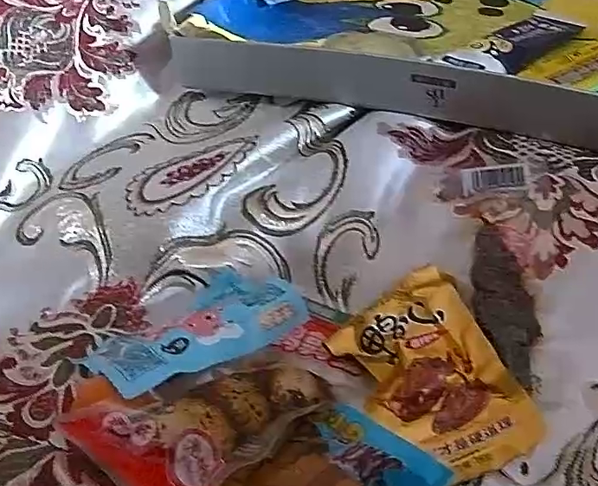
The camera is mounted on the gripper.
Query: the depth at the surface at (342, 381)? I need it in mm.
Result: 259 mm
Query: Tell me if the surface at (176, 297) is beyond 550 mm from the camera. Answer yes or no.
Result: No
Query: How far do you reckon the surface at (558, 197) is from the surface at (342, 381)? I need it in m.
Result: 0.135 m
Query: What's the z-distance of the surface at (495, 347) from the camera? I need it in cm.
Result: 25.2 cm
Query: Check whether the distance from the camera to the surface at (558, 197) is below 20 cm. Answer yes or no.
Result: No
